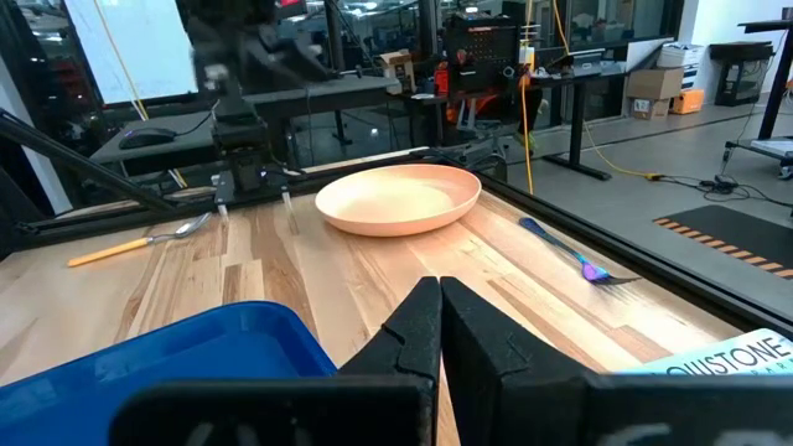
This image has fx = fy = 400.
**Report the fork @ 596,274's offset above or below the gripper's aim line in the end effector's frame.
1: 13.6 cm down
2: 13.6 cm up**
1

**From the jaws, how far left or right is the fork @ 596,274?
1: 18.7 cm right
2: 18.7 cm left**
1

